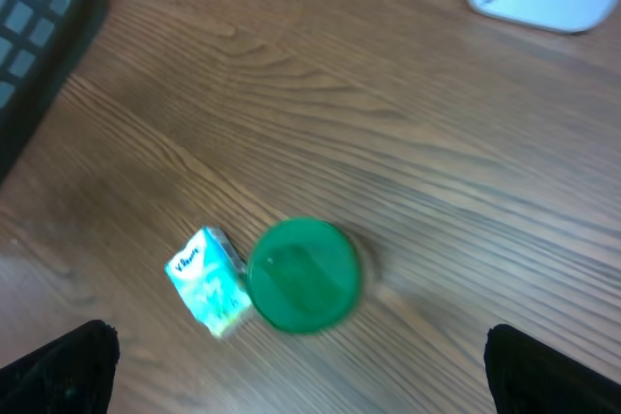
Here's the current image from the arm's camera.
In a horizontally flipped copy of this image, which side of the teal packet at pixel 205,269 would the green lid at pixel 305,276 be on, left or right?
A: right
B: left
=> B: left
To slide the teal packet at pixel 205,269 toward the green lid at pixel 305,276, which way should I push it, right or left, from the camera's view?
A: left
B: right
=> B: right
